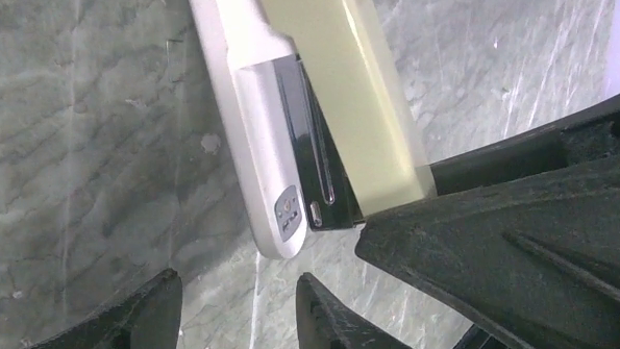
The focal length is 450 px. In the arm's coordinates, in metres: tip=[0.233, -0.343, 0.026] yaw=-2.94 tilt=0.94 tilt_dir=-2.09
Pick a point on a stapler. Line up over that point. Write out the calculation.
Stapler: at (322, 133)
Where the gripper would land: (200, 265)
Offset right in the image ≈ 0.010 m
Offset up in the image ≈ 0.049 m
Image right, in the arm's axes = (cos(yaw), sin(yaw)) = (cos(-2.94), sin(-2.94)) = (-0.980, -0.200)
Image up, in the arm's axes = (-sin(yaw), cos(yaw)) = (0.200, -0.980)
Move = offset right * image right + offset up * image up = 0.010 * (-0.980, -0.200) + 0.049 * (0.200, -0.980) = (0.000, -0.050) m
Goal = tip + move = (0.233, -0.343) + (0.000, -0.050) = (0.233, -0.393) m
Length of the move = sqrt(0.000^2 + (-0.050)^2) = 0.050 m
Already lined up (within 0.02 m)? 0.050 >= 0.02, so no
